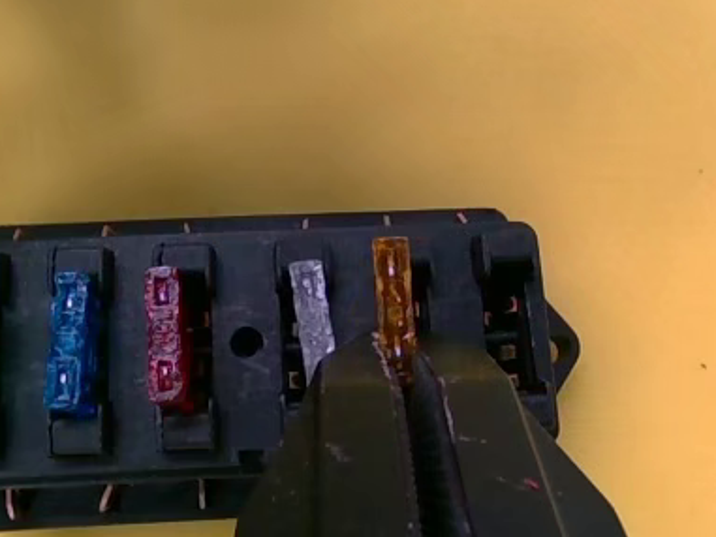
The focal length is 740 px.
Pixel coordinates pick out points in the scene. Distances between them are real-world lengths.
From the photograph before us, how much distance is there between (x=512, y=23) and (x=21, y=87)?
97 mm

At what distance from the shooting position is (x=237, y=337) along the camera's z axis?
10.9 cm

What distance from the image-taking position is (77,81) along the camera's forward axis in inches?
5.54

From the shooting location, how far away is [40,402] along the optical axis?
107mm

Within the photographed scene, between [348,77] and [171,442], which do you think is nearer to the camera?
[171,442]

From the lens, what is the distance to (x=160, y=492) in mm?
115

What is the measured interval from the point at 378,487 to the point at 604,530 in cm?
2.0

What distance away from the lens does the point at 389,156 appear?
141mm

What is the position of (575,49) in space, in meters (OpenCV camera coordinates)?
(0.044, -0.044, 0.150)

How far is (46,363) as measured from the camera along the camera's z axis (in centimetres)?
10.7

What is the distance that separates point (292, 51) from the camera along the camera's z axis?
0.146m

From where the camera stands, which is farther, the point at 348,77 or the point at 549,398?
the point at 348,77

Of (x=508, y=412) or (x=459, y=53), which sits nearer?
(x=508, y=412)

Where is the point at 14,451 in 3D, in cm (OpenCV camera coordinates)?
(-5.1, 2.7, 10.6)

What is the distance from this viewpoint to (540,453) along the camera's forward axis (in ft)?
0.228

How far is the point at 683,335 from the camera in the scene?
0.134 metres

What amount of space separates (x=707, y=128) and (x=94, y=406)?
0.124 metres

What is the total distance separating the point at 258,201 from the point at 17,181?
45mm

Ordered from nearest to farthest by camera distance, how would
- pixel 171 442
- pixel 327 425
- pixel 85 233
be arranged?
pixel 327 425
pixel 171 442
pixel 85 233

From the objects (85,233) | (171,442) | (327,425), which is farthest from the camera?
(85,233)

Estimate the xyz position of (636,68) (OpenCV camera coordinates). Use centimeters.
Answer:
(5.6, -4.0, 14.9)
